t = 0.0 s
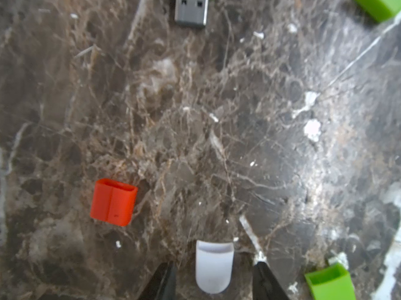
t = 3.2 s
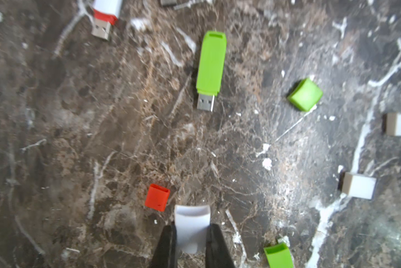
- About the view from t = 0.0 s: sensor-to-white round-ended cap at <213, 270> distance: 0.092 meters
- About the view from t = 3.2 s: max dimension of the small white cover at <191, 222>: 0.023 meters
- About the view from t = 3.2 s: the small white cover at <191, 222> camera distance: 0.089 meters
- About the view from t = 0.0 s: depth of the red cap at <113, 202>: 0.088 meters
